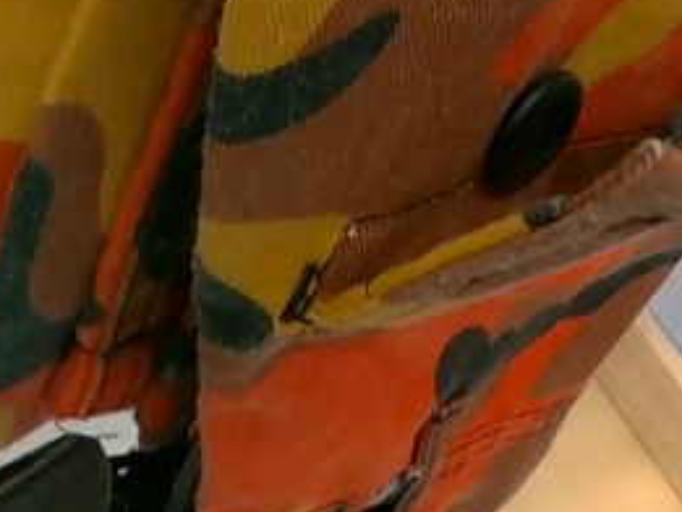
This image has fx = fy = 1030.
The spot at (254,385) lies at roughly 16.2 centimetres from the camera.
Judging by eye, the spot at (215,189) is 12.9 centimetres from the camera.
The camera is separated from the spot at (239,476) by 18.5 centimetres.
The Euclidean distance from the spot at (534,30) to the spot at (254,309) measures 5.4 centimetres.
The camera sees the spot at (265,461) at a depth of 18.5 centimetres.
The z-distance from the camera to the spot at (254,309) is 14.6 centimetres.
Judging by eye, the spot at (641,6) is 15.7 centimetres from the camera.
The camera is separated from the spot at (534,30) by 13.8 centimetres.
